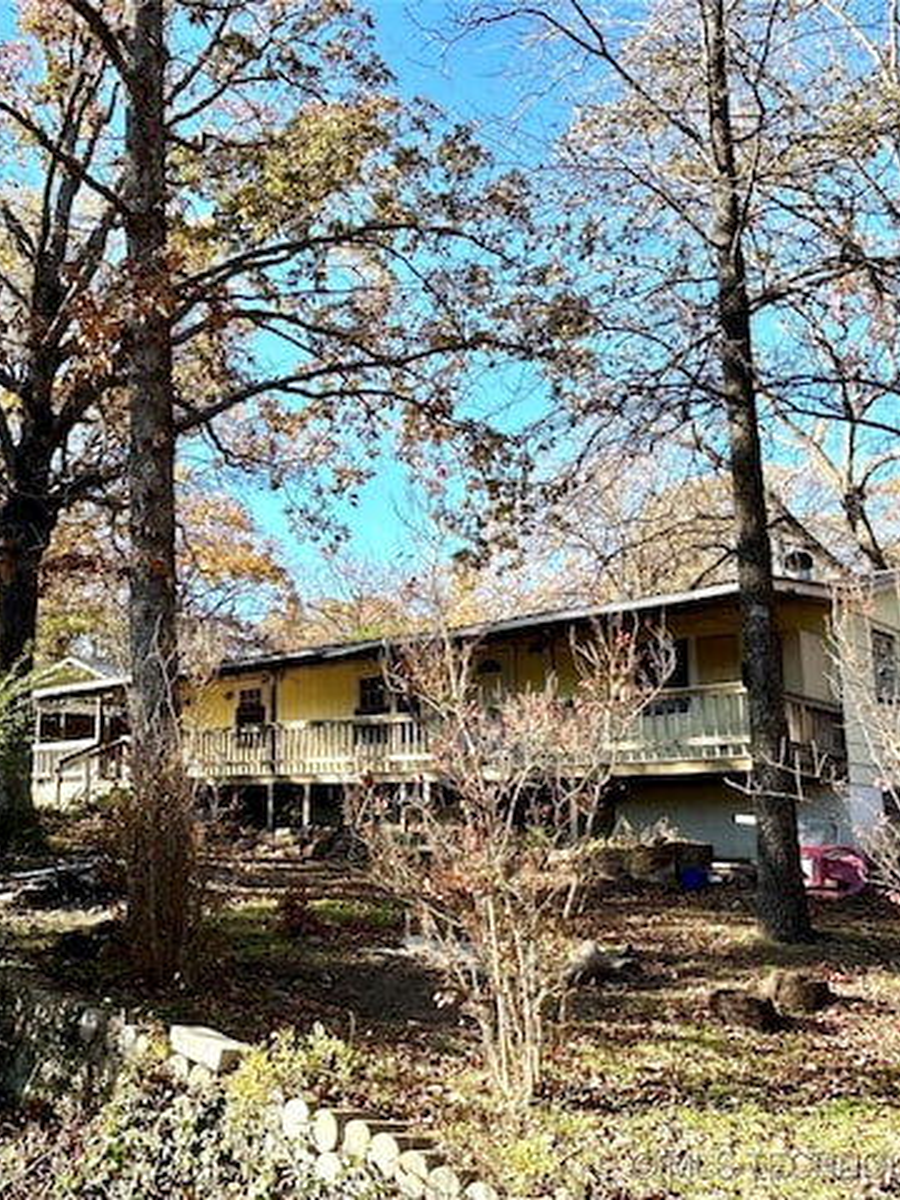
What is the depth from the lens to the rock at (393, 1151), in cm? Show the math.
Edges: (366, 1149), (432, 1149)
Physical span across the view ~ 26.3 cm
Span in pixels = 432 - 366 = 66 px
Focal length ~ 1030 px
Distance = focal length * physical span / span in pixels = 1030 * 26.3 / 66 = 410.4 cm
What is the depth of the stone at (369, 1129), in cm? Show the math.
Edges: (347, 1155), (395, 1121)
Physical span across the view ~ 24.6 cm
Span in pixels = sqrt((395 - 347)**2 + (1155 - 1121)**2) = 59 px
Distance = focal length * physical span / span in pixels = 1030 * 24.6 / 59 = 429.5 cm
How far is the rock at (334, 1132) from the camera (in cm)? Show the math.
Edges: (312, 1118), (365, 1118)
Physical span across the view ~ 22.5 cm
Span in pixels = 365 - 312 = 53 px
Distance = focal length * physical span / span in pixels = 1030 * 22.5 / 53 = 437.3 cm
